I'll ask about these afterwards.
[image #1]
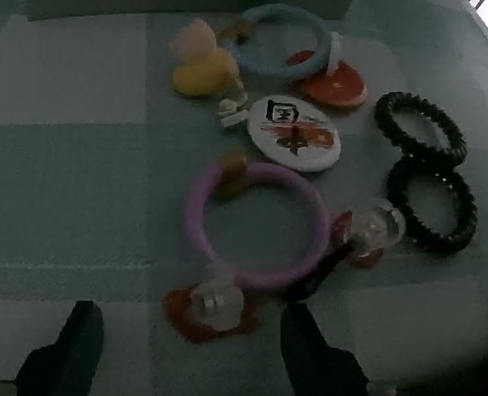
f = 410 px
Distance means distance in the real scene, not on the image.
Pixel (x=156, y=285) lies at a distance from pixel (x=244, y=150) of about 2.5 inches.
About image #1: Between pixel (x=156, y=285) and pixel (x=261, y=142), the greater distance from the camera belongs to pixel (x=261, y=142).
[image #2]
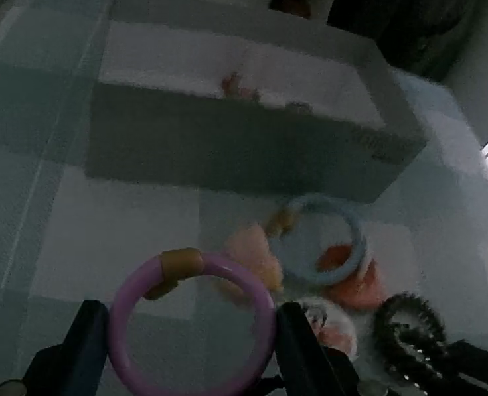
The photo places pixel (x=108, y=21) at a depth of 8.0 inches.
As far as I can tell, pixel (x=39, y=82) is 8.5 inches from the camera.
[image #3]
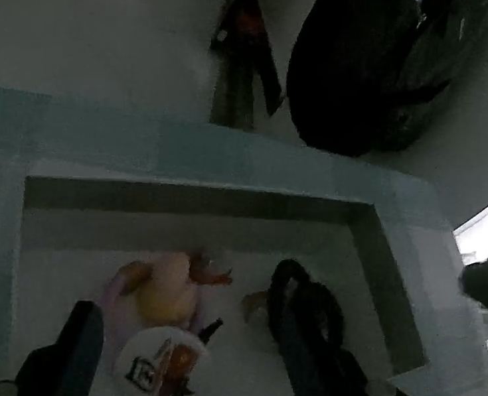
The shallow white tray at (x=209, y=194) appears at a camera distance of 6.8 inches.
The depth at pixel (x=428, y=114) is 18.7 inches.
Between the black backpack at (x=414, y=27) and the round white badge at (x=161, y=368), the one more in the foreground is the round white badge.
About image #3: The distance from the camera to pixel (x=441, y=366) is 10.0 inches.
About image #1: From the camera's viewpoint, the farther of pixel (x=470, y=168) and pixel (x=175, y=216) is pixel (x=470, y=168).
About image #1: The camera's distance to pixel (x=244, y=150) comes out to 6.3 inches.
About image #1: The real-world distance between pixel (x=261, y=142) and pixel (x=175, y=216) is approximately 1.7 inches.
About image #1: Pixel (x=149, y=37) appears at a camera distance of 7.0 inches.
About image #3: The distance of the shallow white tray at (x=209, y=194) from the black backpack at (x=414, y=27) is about 14.8 inches.
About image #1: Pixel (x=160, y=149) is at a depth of 5.9 inches.
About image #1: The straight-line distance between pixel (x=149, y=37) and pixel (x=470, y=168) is 6.8 inches.
